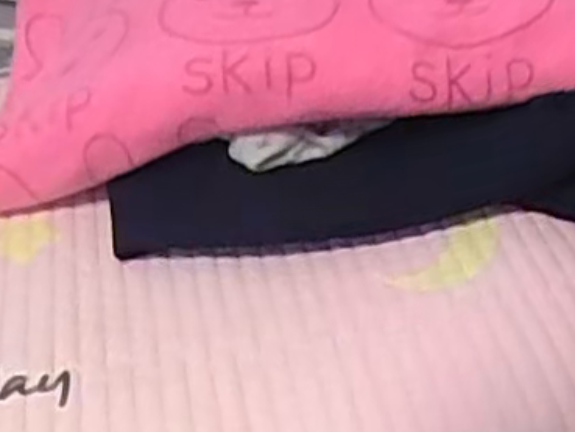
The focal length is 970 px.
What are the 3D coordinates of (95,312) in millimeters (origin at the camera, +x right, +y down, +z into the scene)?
(-82, 41, 421)

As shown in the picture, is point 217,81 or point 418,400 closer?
point 418,400

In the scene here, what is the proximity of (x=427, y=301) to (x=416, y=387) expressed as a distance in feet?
0.145

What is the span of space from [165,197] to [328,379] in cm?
11.5

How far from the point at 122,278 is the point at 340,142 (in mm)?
117

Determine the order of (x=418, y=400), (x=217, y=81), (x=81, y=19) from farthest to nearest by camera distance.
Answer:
(x=81, y=19) → (x=217, y=81) → (x=418, y=400)

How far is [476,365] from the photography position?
380 millimetres

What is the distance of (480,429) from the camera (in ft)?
1.188

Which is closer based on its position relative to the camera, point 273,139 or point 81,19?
point 273,139

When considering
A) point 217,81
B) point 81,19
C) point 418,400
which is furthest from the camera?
point 81,19

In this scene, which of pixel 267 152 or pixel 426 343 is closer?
pixel 426 343

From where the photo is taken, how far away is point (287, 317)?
16.29 inches

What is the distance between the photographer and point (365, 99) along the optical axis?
1.385 feet

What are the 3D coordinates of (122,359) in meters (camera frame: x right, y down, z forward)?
(-0.068, 0.059, 0.403)

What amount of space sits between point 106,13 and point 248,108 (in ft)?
0.344

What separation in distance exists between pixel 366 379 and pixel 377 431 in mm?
23

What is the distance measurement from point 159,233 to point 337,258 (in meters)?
0.080

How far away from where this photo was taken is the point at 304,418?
1.227ft

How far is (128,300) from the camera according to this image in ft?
1.404

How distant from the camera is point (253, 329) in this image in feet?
1.349

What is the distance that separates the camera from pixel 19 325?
41.4 centimetres

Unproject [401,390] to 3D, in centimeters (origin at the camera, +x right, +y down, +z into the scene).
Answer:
(4.4, 6.7, 37.5)

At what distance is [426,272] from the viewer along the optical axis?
42.0 cm
